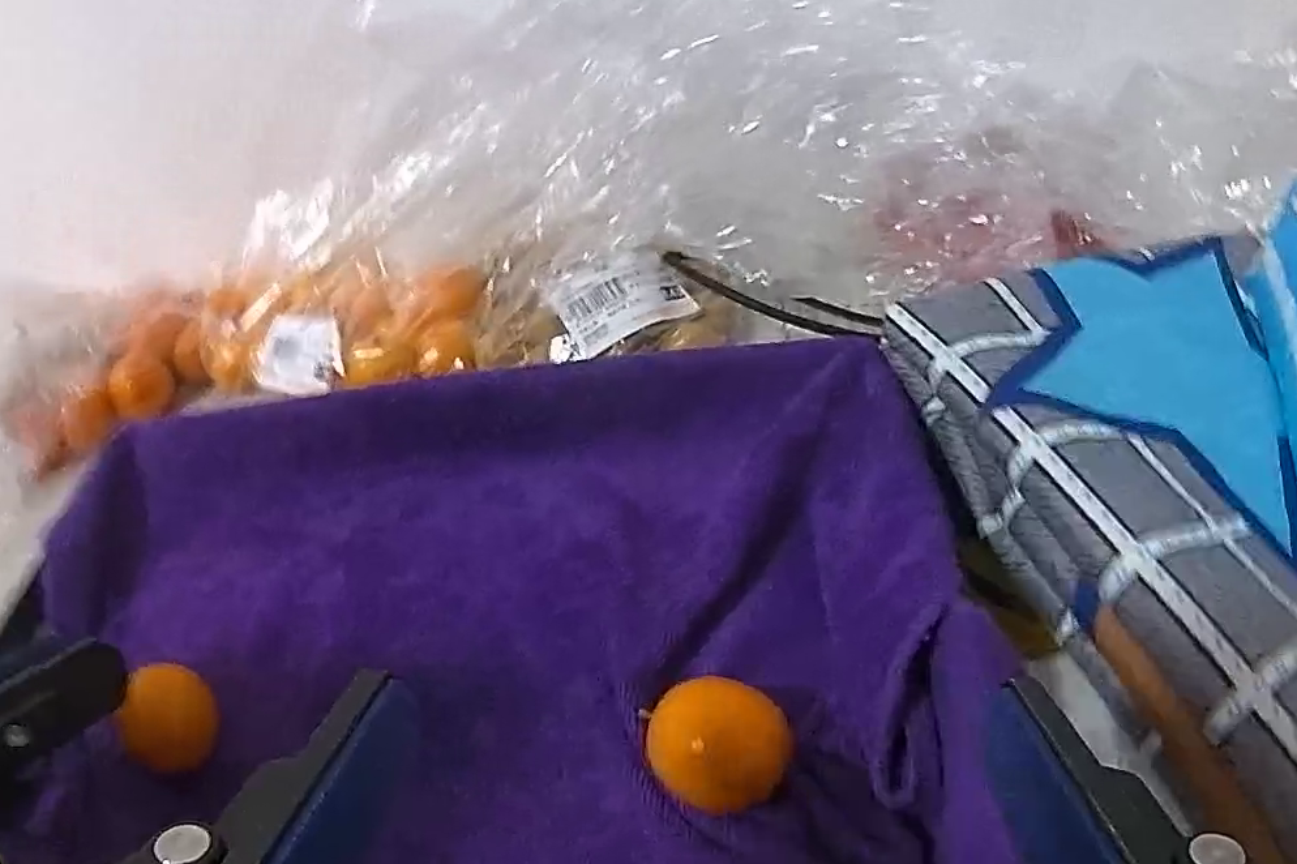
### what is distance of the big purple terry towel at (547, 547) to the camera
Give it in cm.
25.7 centimeters

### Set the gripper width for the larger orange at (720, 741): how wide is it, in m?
0.033 meters

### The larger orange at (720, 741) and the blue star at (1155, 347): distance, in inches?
7.5 inches

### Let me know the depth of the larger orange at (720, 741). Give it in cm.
17.0 centimeters

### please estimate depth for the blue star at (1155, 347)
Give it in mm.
236 millimeters

